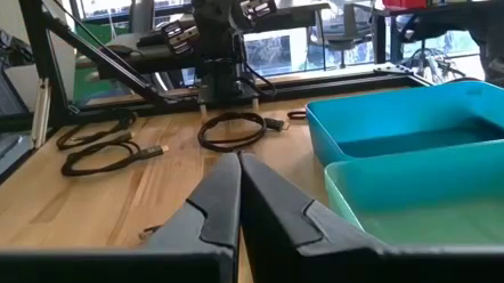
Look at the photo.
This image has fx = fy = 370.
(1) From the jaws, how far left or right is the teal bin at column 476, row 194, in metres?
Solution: right by 0.265
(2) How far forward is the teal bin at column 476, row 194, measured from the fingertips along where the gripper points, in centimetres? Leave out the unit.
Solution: 22.5
